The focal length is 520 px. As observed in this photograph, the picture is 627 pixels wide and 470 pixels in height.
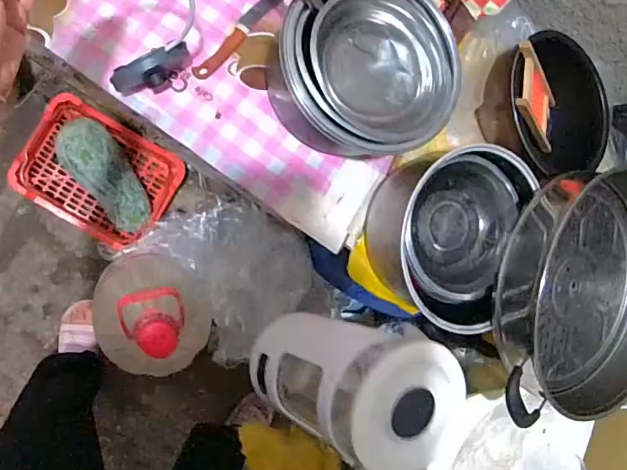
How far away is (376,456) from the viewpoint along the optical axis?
0.328 metres

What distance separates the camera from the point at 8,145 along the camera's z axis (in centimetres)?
104.7

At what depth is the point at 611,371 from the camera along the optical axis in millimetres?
730

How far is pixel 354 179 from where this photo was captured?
73.9 cm

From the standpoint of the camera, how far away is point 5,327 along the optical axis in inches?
41.85

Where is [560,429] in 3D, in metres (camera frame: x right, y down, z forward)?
(0.463, 0.353, 0.828)

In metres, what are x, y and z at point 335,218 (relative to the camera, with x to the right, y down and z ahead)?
(0.031, -0.023, 0.724)

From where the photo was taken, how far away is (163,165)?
1.077 m

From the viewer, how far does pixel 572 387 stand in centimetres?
70.8

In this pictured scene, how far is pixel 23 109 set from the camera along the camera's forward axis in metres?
1.039

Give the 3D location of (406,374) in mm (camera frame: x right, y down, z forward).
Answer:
(65, 94, 340)

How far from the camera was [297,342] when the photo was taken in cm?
42.6
